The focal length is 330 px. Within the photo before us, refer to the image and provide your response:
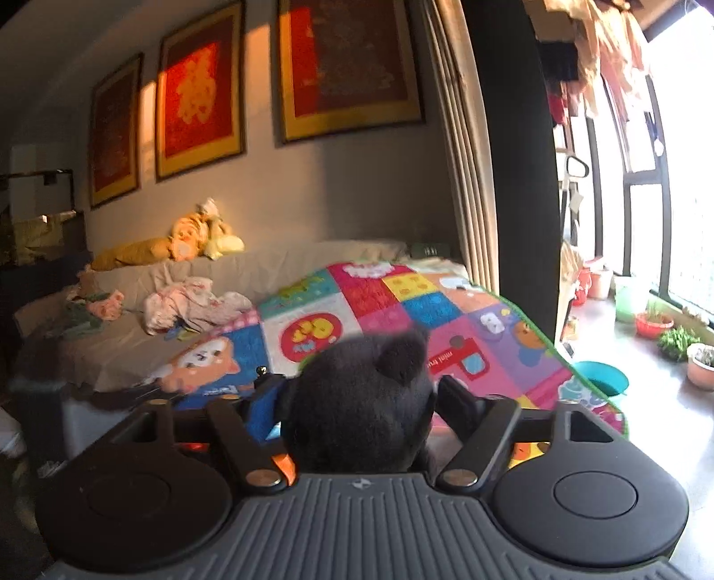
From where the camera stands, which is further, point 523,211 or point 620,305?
point 620,305

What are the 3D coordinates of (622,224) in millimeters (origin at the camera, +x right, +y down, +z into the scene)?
(2596, -762, 2490)

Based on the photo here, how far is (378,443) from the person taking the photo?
10.3 centimetres

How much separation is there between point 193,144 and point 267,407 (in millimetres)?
2014

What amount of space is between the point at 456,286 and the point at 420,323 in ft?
0.50

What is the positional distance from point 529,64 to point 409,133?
64.1cm

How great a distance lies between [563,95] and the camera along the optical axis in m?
1.85

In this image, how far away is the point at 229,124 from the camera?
1534 millimetres

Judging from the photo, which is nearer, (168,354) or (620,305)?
(168,354)

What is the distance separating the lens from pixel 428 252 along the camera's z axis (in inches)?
45.24

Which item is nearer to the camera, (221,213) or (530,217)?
(530,217)

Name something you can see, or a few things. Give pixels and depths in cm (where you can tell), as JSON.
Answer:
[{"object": "beige sofa", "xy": [201, 277], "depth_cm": 150.1}, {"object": "black plush toy", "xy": [361, 401], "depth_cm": 10.8}, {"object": "teal basin", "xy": [603, 377]}]

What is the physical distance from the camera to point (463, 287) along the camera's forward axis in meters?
0.73

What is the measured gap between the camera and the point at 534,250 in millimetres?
1101

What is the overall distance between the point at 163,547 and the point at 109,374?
1391mm

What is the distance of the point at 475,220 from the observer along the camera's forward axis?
1.02 meters

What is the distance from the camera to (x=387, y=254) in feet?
4.28

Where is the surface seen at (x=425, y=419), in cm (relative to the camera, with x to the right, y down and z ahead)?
(2.3, 4.3, 11.3)
